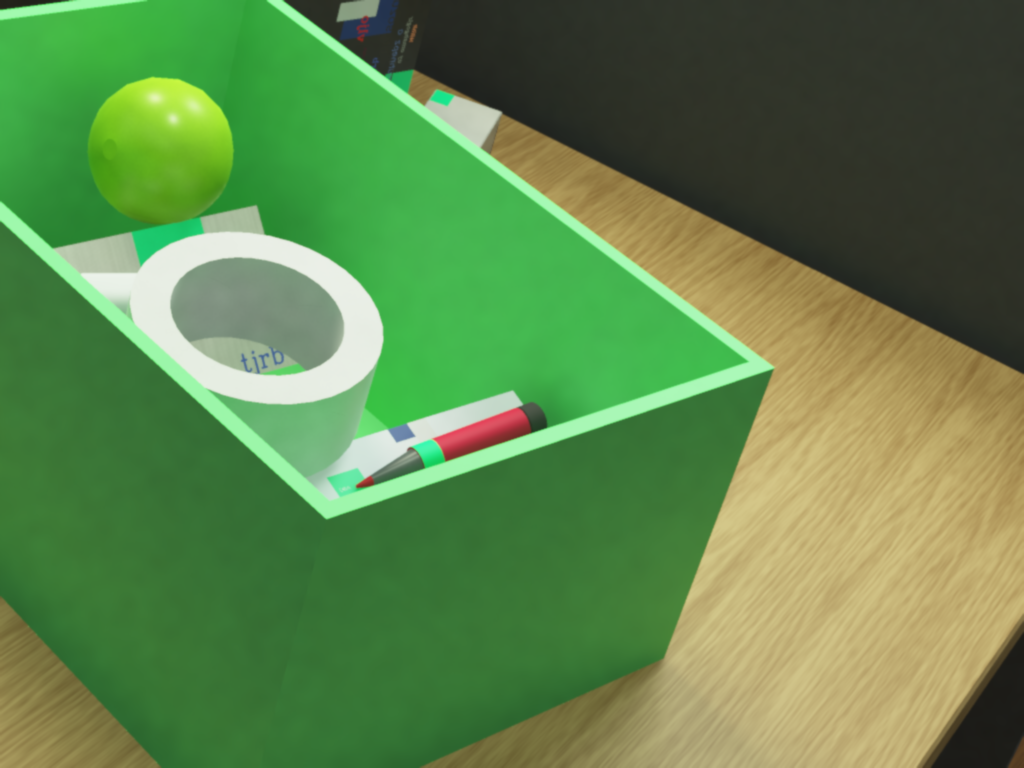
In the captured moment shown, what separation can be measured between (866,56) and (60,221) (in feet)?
1.694

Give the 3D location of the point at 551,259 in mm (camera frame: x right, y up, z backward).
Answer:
(19, 59, -1111)

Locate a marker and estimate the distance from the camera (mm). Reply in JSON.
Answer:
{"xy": [462, 442], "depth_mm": 1052}

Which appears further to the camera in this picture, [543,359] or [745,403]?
[543,359]

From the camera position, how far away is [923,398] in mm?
1400

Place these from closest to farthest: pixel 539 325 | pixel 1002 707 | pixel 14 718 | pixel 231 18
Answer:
pixel 14 718
pixel 539 325
pixel 231 18
pixel 1002 707

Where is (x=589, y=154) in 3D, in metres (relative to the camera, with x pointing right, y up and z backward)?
(0.052, 0.153, -1.570)

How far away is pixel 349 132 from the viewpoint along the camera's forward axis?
3.918 feet

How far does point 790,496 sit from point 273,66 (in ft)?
1.175

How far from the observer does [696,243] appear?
4.886ft

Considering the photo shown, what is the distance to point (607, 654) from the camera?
3.555 feet

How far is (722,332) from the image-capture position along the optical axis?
105.3 cm

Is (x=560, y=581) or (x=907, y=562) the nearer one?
(x=560, y=581)

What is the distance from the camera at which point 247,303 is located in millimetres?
1058

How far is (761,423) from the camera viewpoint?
1329mm

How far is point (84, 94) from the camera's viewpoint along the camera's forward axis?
118.8 centimetres

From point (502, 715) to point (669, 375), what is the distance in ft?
0.561

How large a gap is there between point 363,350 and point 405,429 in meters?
0.069
